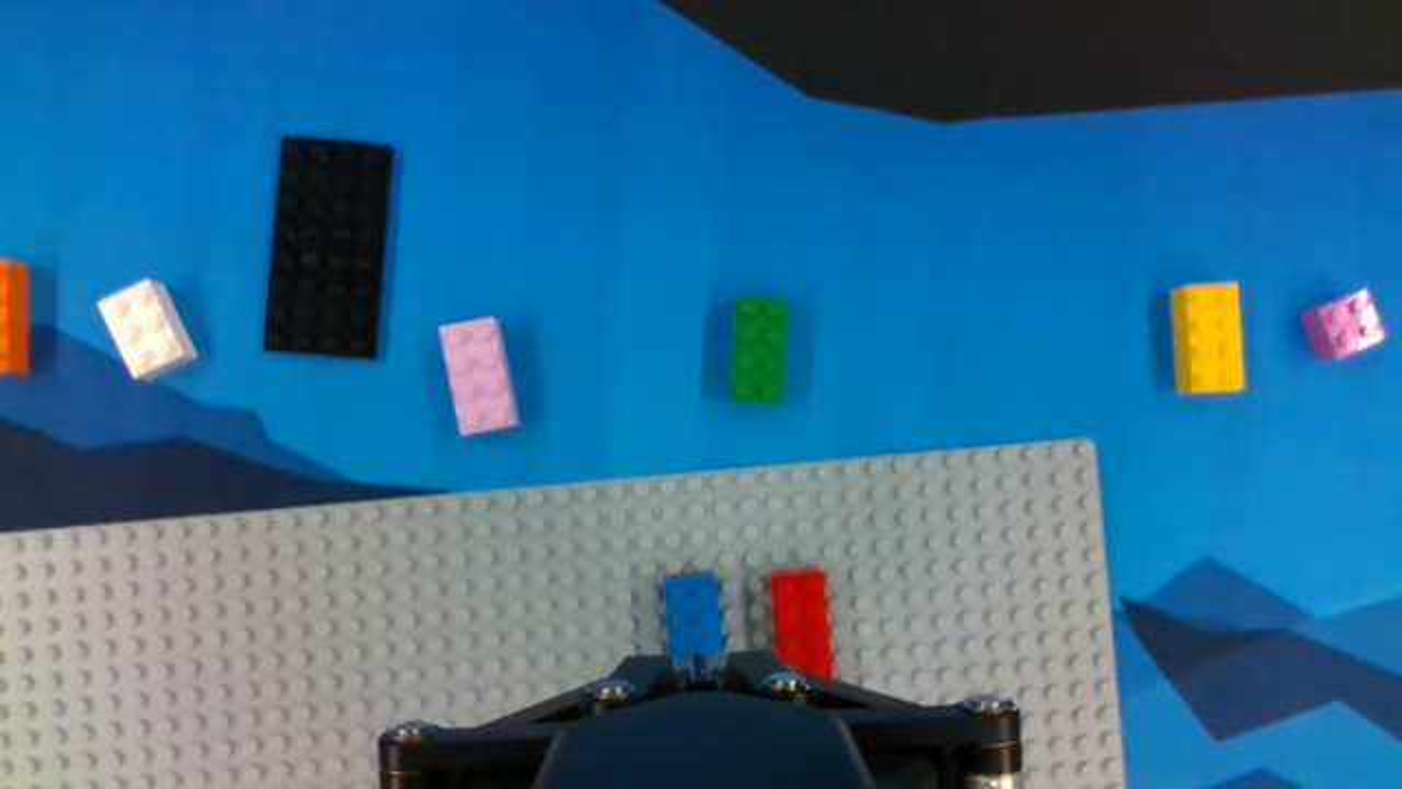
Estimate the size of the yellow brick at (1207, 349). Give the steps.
Physical size ≈ 3.2 cm
Edges: (1203, 286), (1211, 393)
Size in pixels = √((1211 − 1203)² + (393 − 286)²) = 107 px
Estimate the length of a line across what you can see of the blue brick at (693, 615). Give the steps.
Physical size ≈ 1.6 cm
Edges: (665, 618), (720, 613)
Size in pixels = √((720 − 665)² + (618 − 613)²) = 55 px
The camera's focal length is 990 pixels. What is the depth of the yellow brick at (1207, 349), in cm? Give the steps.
Distance = focal length × physical size / size in pixels = 990 × 3.2 / 107 = 29.6 cm
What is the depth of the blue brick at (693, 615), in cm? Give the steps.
Distance = focal length × physical size / size in pixels = 990 × 1.6 / 55 = 28.8 cm
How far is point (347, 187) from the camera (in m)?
0.288
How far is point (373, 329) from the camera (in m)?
0.288
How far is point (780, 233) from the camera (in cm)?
29.6
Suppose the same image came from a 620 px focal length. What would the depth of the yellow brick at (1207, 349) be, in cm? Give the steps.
Distance = focal length × physical size / size in pixels = 620 × 3.2 / 107 = 18.5 cm
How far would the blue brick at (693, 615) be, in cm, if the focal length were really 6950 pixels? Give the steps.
Distance = focal length × physical size / size in pixels = 6950 × 1.6 / 55 = 202.2 cm
